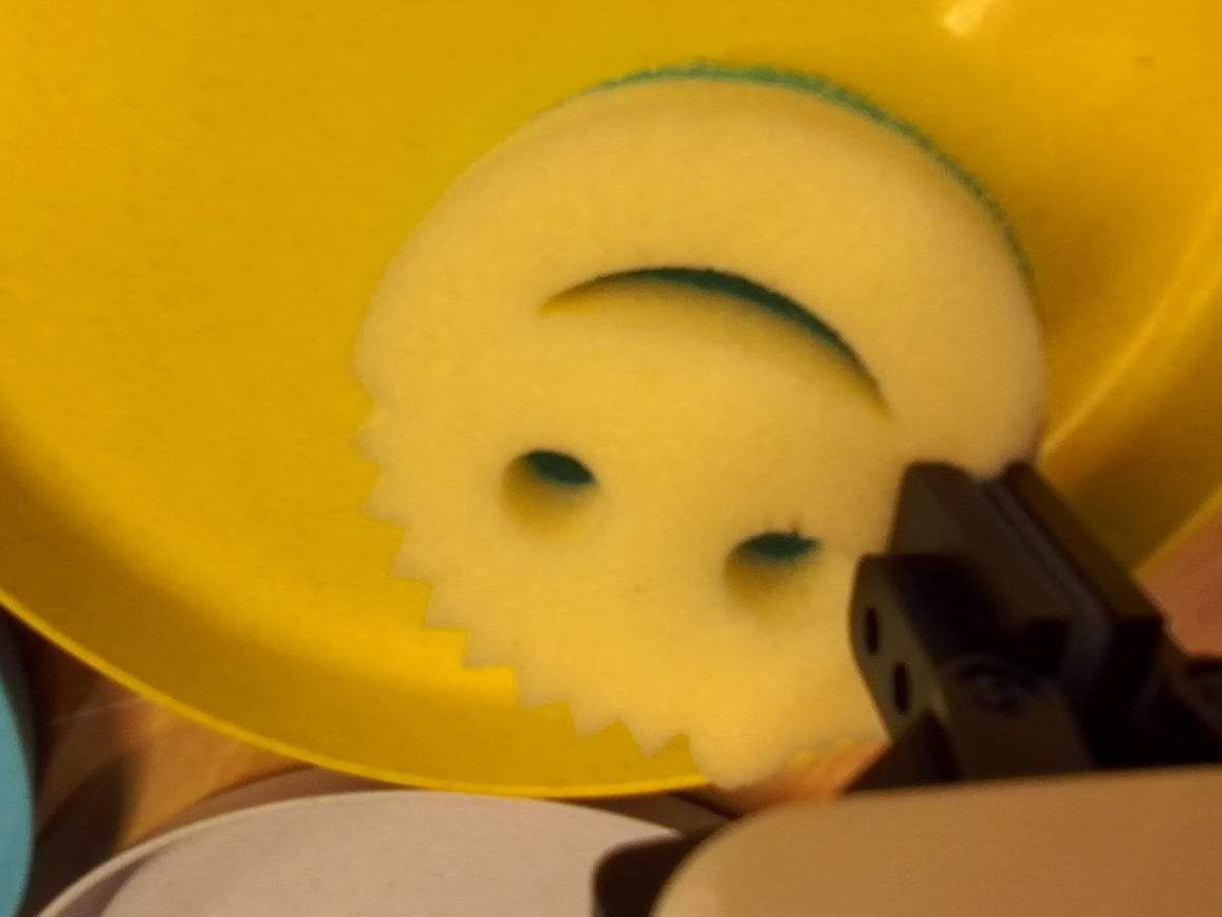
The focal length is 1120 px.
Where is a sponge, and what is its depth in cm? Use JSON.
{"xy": [703, 323], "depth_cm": 15.0}
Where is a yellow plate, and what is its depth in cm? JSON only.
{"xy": [69, 204], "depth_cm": 18.8}
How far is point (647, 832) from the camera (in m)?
0.256
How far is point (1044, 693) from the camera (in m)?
0.111
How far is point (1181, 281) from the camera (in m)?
0.183
